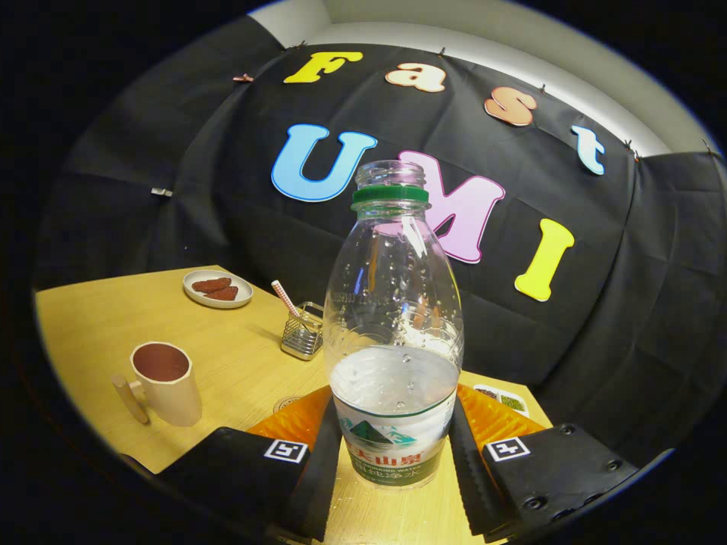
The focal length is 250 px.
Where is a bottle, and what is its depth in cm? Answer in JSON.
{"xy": [391, 311], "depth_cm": 9.1}
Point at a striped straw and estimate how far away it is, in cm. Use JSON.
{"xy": [277, 286], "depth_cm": 38.7}
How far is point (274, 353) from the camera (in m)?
0.428
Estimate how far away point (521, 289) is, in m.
0.699
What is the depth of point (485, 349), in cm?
73.7
